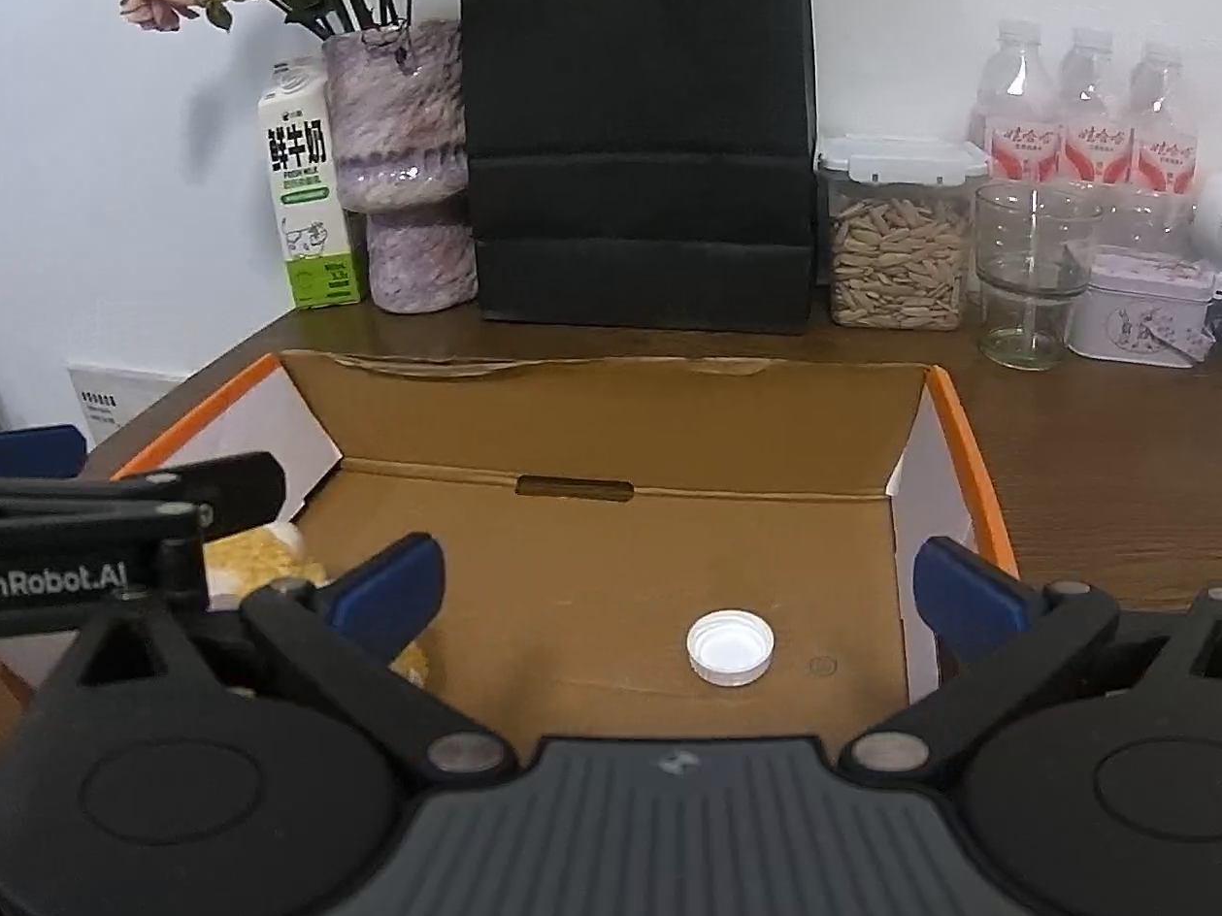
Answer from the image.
Where should a robot be, right or left of the plush seen at (258, 557), to pull it away from the side edge of the picture it's nearest? Answer: right
If the camera pans steadily, which direction, right or left, keeps the plush seen at (258, 557) in view the longest? Answer: left
